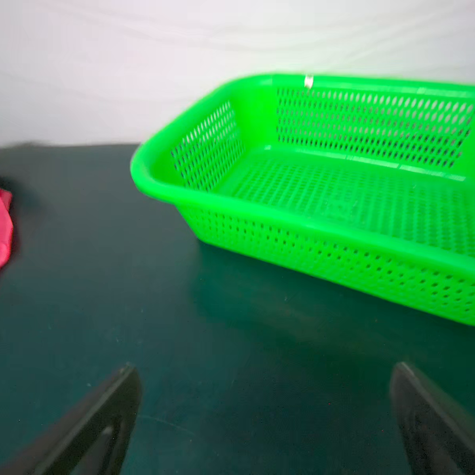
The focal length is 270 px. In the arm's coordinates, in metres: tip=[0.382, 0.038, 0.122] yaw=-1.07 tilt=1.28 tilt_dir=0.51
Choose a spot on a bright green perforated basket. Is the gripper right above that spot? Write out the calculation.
Bright green perforated basket: at (444, 196)
Spot straight below the gripper: (270, 457)
Error right in the image: about 0.222 m
Error up in the image: about 0.233 m
Image right, in the arm's axes = (cos(yaw), sin(yaw)) = (cos(-1.07), sin(-1.07)) = (0.480, -0.877)
Image up, in the arm's axes = (-sin(yaw), cos(yaw)) = (0.877, 0.480)
Move = error right * image right + error up * image up = 0.222 * (0.480, -0.877) + 0.233 * (0.877, 0.480) = (0.311, -0.083) m
Goal = tip + move = (0.382, 0.038) + (0.311, -0.083) = (0.693, -0.045) m
Distance to move = sqrt(0.311^2 + (-0.083)^2) = 0.322 m
Lined up (within 0.02 m)? 0.322 >= 0.02, so no
